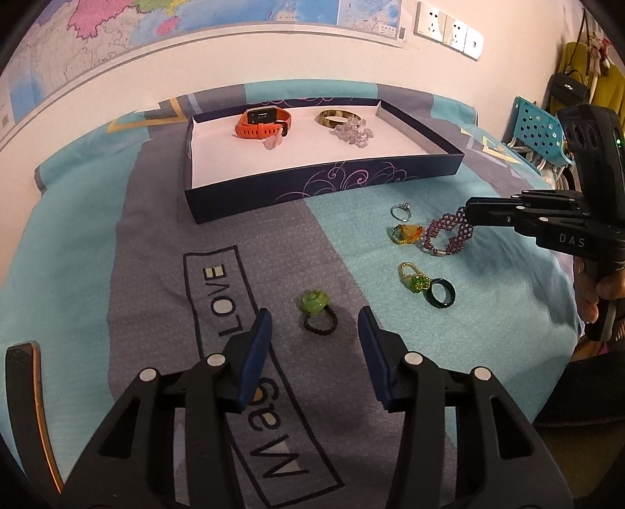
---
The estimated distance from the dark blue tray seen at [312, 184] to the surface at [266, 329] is 123 mm.
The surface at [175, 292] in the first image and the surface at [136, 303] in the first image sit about 31 mm from each other.
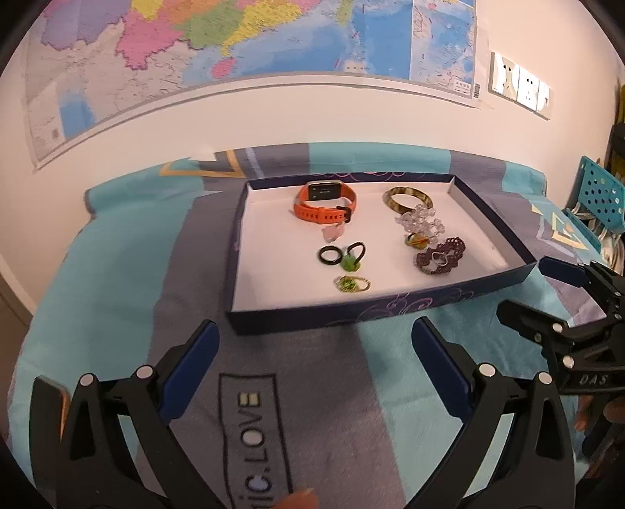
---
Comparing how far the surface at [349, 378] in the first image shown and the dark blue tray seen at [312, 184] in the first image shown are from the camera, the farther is the dark blue tray seen at [312, 184] in the first image shown.
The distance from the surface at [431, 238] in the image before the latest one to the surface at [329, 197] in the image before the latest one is 91 mm.
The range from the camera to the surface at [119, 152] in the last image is 285 mm.
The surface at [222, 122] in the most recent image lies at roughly 301 mm from the camera.
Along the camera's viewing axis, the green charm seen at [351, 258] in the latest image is 209 mm out.
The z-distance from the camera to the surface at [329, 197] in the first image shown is 200 mm.
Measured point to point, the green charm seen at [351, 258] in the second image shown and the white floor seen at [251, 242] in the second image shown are 102 mm apart.
